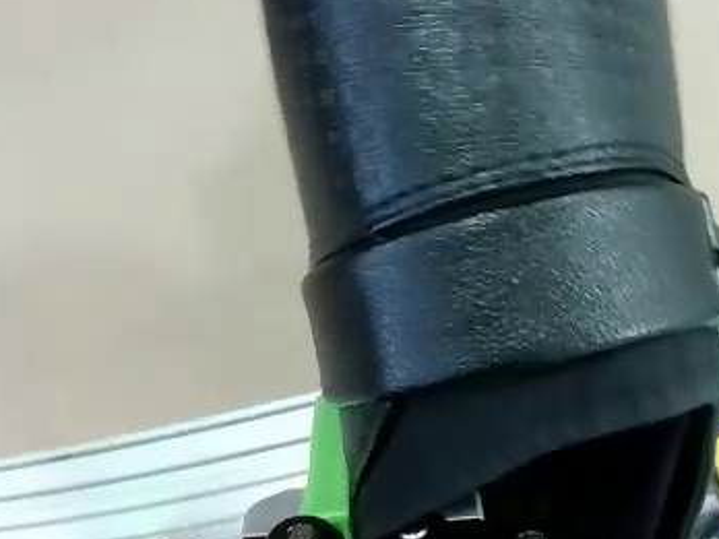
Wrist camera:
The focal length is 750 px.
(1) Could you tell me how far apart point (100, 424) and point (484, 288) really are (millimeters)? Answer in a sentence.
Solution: As the crow flies, point (100, 424) to point (484, 288) is 376 mm.
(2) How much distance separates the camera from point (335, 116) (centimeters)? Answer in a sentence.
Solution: Along the camera's viewing axis, point (335, 116) is 10.0 cm out.
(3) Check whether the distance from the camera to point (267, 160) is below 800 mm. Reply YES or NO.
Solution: YES.
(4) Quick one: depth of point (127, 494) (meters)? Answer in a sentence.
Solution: Point (127, 494) lies at roughly 0.591 m from the camera.
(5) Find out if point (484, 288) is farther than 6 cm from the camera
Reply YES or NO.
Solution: YES.
